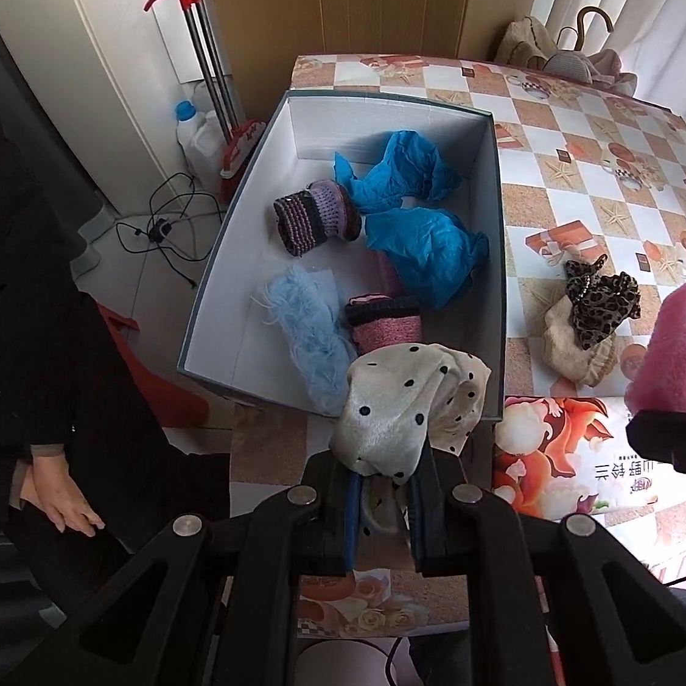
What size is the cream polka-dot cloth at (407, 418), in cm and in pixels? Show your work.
True size ≈ 3.7 cm
Edge pixels: (393, 480), (426, 344)
Size in the image = √((426 - 393)² + (480 - 344)²) = 140 px
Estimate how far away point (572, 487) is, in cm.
22.1
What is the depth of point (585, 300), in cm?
31.0
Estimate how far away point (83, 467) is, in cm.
32.4
